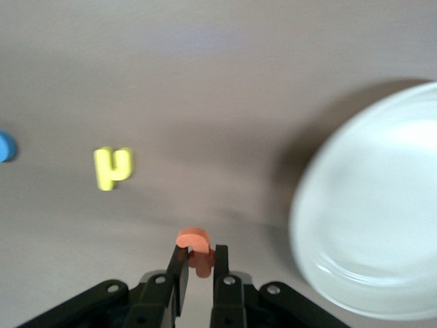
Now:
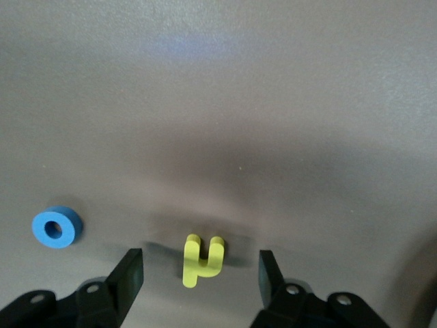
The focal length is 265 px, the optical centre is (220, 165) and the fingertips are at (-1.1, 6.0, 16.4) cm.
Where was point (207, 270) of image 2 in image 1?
[118, 174]
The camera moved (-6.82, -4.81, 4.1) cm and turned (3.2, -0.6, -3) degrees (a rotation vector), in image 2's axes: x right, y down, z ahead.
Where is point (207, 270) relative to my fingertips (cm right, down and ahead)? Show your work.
Same point in image 1: (118, 174)
Lens distortion: small
With the camera's turn undone = (118, 174) rotated by (-3.2, 0.6, 3) degrees = (120, 184)
Disparity in x = 120 - 207 = -87 px
Pixels from centre = 120 - 220 = -100 px
Depth = (focal length × move right - pixels from centre × move ahead) / disparity = (265 × (-6.82) - (-100) × 4.1) / (-87) = (-1807.3 - (-410)) / (-87) = -1397.3 / (-87) = 16.1 cm
Right of the camera = (x - centre x) × depth / focal length = (207 - 220) × 16.1 / 265 = -0.8 cm
Down from the camera = (y - centre y) × depth / focal length = (270 - 165) × 16.1 / 265 = 6.4 cm
Offset = (right, down, depth) - fingertips = (-0.8, 6.4, 16.1) - (-1.1, 6.0, 16.4) = (0.3, 0.4, -0.3) cm
Between the fingers? yes
